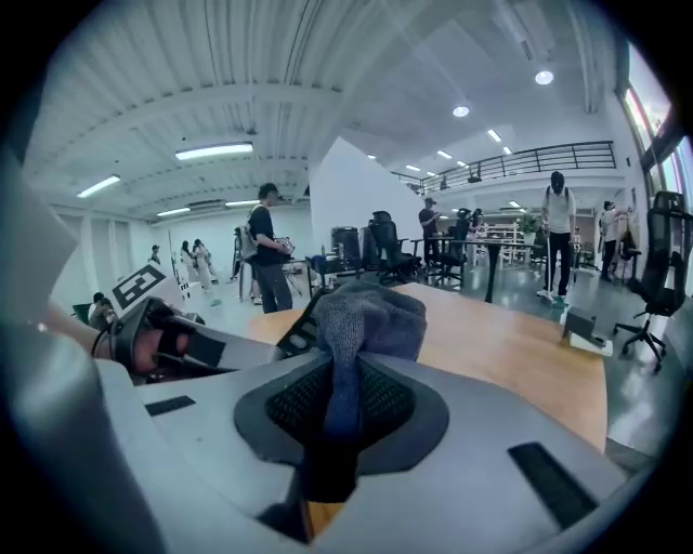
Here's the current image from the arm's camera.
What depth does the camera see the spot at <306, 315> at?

~0.5 ft.

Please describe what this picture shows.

A wide-angle view from a gripper shows a dark, bunched piece of fabric held over a wooden table, with several people, desks and office chairs in a large white hall behind it.

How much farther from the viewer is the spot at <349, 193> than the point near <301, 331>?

~11.1 ft.

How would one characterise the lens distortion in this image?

Strong fisheye distortion with dark corners.

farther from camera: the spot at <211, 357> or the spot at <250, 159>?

The spot at <250, 159>.

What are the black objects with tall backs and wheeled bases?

They are office chairs.

